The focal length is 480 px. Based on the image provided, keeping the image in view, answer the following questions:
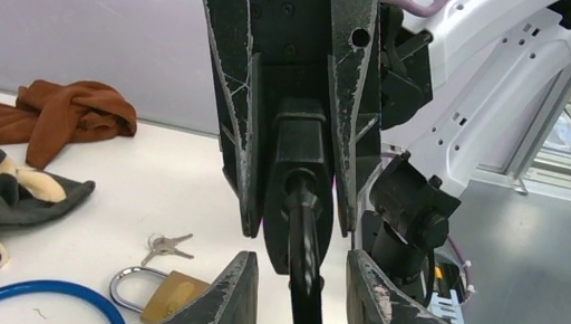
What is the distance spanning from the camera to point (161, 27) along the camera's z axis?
0.763 m

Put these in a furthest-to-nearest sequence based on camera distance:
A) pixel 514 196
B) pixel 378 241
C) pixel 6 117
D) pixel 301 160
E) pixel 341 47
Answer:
pixel 514 196
pixel 6 117
pixel 378 241
pixel 341 47
pixel 301 160

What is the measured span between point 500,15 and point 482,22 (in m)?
0.020

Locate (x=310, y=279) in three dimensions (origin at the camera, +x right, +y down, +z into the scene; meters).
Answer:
(0.007, 0.032, 0.127)

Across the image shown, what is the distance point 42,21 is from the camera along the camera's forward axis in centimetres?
77.7

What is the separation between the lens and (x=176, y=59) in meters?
0.788

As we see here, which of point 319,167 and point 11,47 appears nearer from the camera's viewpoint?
point 319,167

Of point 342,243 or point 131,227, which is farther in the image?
point 342,243

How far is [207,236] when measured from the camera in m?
0.578

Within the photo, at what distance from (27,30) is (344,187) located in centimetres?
77.6

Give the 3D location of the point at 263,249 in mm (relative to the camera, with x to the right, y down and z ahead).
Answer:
(-26, 106, 576)

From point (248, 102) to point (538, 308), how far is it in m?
0.545

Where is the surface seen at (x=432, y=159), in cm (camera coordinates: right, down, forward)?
(15.1, -0.3, 49.1)

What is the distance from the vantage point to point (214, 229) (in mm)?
590

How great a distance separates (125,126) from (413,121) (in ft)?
1.488

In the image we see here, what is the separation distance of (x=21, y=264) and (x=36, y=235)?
4.3 centimetres

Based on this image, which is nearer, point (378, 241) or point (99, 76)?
point (378, 241)

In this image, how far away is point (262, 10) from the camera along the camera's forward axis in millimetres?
222

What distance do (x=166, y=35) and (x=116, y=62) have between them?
0.099 metres

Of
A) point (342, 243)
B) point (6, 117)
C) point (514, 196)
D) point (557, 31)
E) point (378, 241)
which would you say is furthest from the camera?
point (514, 196)

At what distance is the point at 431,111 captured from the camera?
2.584ft

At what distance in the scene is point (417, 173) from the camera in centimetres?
50.0

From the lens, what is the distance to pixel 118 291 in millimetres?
491
